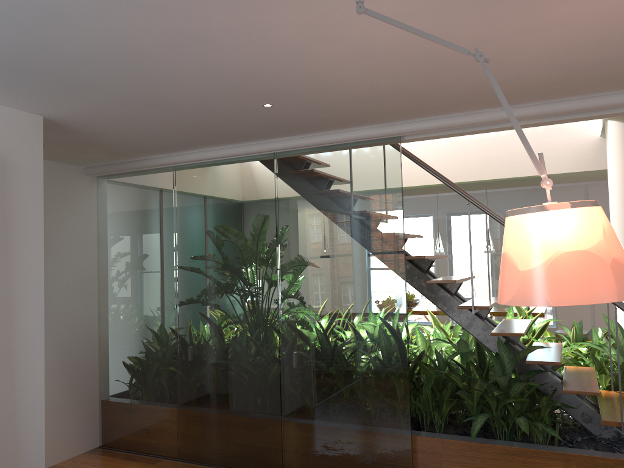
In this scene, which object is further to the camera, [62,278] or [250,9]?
[62,278]

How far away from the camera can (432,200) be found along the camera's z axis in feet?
19.1

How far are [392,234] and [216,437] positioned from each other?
6.58ft

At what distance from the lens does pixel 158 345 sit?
14.1 feet

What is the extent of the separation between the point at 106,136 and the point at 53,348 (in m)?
1.80

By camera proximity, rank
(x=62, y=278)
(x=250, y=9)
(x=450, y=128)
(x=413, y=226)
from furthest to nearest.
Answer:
(x=413, y=226)
(x=62, y=278)
(x=450, y=128)
(x=250, y=9)

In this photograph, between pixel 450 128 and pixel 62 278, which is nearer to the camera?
pixel 450 128

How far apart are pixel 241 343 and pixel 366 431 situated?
1.08 m

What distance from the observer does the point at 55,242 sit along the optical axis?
4249 millimetres

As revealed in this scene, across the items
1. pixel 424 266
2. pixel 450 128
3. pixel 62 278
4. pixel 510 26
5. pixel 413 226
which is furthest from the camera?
pixel 413 226

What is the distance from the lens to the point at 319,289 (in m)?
3.66

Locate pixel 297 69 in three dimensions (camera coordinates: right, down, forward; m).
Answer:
(-0.06, -0.72, 2.37)

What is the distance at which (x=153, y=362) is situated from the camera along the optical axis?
4311 millimetres

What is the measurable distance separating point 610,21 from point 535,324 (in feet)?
12.9

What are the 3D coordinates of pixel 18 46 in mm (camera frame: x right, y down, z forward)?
(-1109, -708, 2043)

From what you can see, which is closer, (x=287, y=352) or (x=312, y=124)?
(x=312, y=124)

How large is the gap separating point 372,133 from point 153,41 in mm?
1709

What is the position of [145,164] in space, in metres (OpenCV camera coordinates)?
(-1.30, -0.54, 4.23)

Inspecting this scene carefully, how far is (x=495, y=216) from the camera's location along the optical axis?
340cm

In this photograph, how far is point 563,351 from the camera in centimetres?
435

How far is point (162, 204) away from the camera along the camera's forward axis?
14.2 ft

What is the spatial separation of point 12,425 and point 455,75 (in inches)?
110

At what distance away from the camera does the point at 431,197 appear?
5842mm
